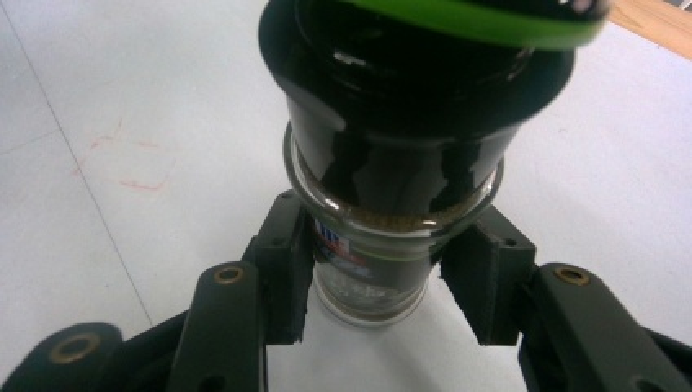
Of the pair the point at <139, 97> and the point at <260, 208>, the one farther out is the point at <139, 97>.
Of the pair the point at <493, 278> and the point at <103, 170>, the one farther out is the point at <103, 170>.
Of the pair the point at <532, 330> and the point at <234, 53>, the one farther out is the point at <234, 53>.
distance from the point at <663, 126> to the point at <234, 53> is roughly 9.0 inches
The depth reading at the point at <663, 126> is 6.8 inches.
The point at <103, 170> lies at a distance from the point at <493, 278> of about 6.6 inches.
